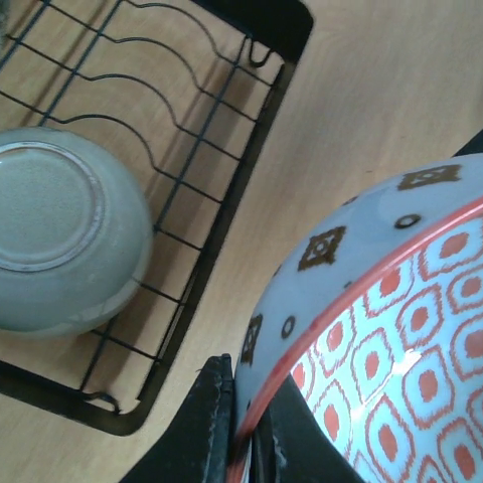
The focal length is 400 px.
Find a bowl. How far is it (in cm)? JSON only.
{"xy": [37, 230], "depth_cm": 16.7}
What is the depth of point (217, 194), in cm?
28.9
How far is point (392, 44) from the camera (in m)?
0.387
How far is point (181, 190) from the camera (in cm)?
28.0
